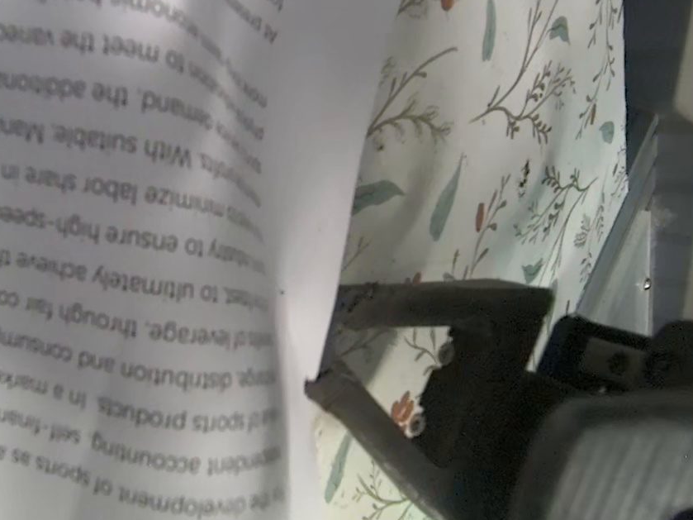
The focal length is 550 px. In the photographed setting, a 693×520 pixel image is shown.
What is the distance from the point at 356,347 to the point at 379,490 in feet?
0.217

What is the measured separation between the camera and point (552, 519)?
0.069 metres

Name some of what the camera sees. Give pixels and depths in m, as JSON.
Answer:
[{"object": "floral table cover", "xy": [513, 113], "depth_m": 0.256}]

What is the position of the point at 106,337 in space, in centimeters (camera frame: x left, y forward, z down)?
(4.1, 8.9, 1.3)

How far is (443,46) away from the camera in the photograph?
0.198 metres

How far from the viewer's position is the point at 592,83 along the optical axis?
0.334m

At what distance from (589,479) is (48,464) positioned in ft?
0.266

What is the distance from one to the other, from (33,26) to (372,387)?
15.9 cm

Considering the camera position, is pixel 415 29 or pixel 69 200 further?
pixel 415 29

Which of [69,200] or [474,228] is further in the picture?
[474,228]

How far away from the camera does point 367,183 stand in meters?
0.177

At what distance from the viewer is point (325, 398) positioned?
144 mm

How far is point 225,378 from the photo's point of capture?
3.86 inches

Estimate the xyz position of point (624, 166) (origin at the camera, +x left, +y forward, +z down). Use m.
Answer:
(-0.166, 0.421, -0.056)

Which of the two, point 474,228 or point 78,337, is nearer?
point 78,337

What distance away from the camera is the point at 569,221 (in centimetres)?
35.0

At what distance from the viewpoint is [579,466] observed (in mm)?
70
